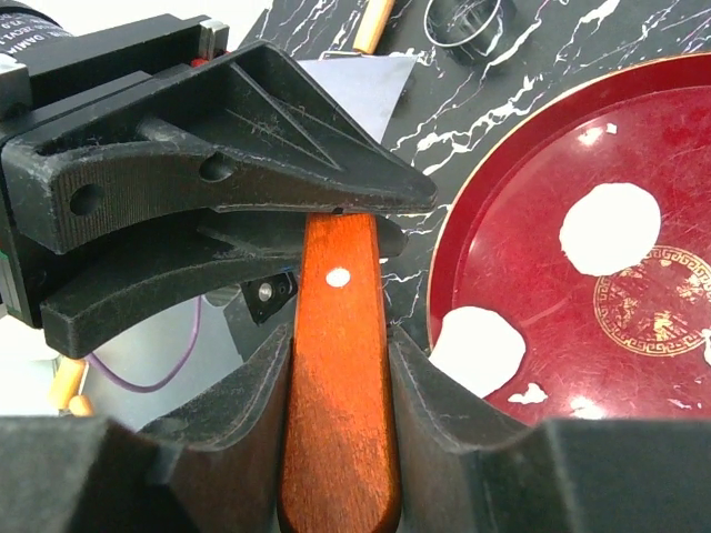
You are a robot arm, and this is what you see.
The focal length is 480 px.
Question: What distance is the spot at [629, 134] from the camera at?
Answer: roughly 0.330 m

Question: Please report the distance between the lens and the spot at [394, 475].
Answer: roughly 0.096 m

Question: How far is the spot at [368, 413] away from the spot at [629, 134]?
Answer: roughly 0.314 m

Question: How far is the spot at [394, 231] to the spot at [349, 362]?
Answer: roughly 0.079 m

Question: Looking at this photo, is the spot at [394, 231] farther from the camera than the spot at [146, 84]? (yes/no)
Answer: yes

